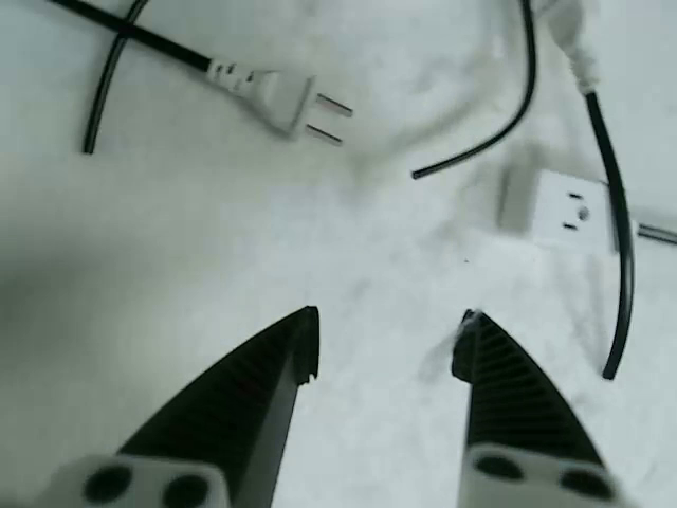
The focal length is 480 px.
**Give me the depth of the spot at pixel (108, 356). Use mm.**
168

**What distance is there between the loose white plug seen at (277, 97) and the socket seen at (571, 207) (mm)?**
122

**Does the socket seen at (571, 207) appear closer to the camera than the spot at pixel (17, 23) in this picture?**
no

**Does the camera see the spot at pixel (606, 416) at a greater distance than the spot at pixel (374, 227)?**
yes

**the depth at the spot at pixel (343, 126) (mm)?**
188

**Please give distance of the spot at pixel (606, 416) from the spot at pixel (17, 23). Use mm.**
285

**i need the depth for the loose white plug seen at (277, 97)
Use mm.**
180

